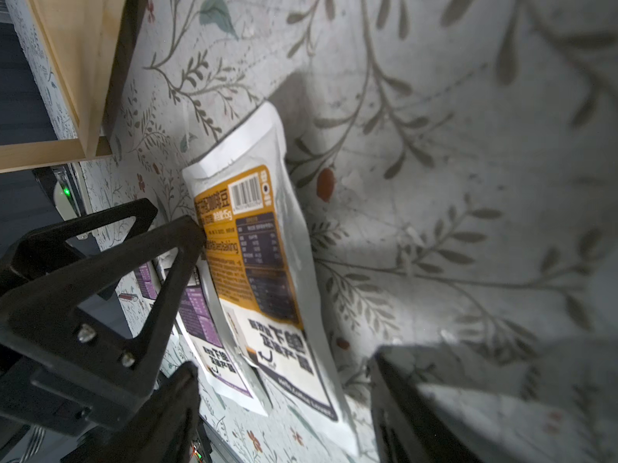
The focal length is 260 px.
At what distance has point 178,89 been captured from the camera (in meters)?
0.14

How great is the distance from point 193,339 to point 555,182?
0.755ft

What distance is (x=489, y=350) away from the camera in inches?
2.84

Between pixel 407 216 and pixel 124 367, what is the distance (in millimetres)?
134

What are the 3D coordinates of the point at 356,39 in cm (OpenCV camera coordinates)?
(1.2, -4.8, 7.0)

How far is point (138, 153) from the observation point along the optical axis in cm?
20.6

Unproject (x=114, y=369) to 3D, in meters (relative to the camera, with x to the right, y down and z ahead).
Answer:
(-0.087, 0.058, 0.110)

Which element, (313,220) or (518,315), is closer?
(518,315)

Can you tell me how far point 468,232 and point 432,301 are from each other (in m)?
0.02

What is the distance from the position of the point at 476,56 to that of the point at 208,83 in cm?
10.6

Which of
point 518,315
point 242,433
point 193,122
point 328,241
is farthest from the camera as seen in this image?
point 242,433

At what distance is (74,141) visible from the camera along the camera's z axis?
241 millimetres

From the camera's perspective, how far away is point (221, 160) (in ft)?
0.40

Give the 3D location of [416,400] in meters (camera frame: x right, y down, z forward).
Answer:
(0.031, 0.046, 0.079)

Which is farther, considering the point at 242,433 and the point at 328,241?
the point at 242,433

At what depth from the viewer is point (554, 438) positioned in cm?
6.9

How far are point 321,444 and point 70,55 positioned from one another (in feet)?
1.00

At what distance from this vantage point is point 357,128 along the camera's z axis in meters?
0.08

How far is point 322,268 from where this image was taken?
0.10 metres

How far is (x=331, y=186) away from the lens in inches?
3.51

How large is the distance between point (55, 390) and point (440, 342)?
14.8 centimetres

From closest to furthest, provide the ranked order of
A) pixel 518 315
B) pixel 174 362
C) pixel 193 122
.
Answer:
pixel 518 315 < pixel 193 122 < pixel 174 362

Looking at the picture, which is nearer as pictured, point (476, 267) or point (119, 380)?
point (476, 267)
